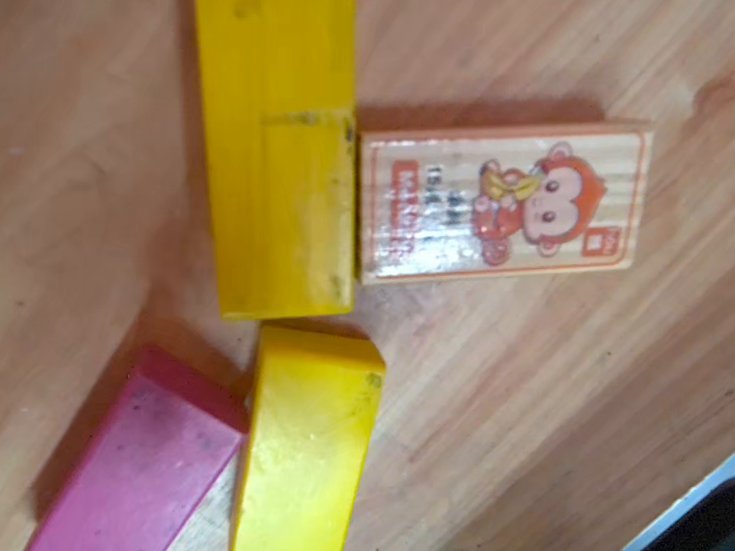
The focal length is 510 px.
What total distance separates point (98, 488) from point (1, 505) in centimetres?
3.8

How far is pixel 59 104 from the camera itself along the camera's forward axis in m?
0.10

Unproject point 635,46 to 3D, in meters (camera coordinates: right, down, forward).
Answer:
(0.059, -0.048, 0.129)

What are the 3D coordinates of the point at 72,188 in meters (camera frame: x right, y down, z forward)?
(-0.065, -0.018, 0.104)

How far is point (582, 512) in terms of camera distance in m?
0.16

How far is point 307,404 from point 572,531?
9.9cm

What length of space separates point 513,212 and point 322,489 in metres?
0.07

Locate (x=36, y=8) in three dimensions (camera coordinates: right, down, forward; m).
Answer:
(-0.066, -0.049, 0.095)

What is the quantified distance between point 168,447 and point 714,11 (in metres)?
0.15

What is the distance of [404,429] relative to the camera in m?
0.14

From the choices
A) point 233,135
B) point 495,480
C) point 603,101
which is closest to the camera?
point 233,135

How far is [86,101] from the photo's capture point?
0.331ft

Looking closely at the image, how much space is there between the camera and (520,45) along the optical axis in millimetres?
122

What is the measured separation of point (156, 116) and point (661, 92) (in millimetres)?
116

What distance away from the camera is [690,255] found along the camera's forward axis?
14.7cm

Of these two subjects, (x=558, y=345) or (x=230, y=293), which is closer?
(x=230, y=293)

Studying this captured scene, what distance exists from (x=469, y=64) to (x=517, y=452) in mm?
98

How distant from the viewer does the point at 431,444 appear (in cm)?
14.5

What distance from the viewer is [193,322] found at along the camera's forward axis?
4.70 inches

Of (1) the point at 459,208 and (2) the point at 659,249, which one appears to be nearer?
(1) the point at 459,208

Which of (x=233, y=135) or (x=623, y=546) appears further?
(x=623, y=546)

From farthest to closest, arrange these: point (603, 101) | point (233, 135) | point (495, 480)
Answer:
point (495, 480) → point (603, 101) → point (233, 135)

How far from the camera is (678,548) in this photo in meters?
0.17
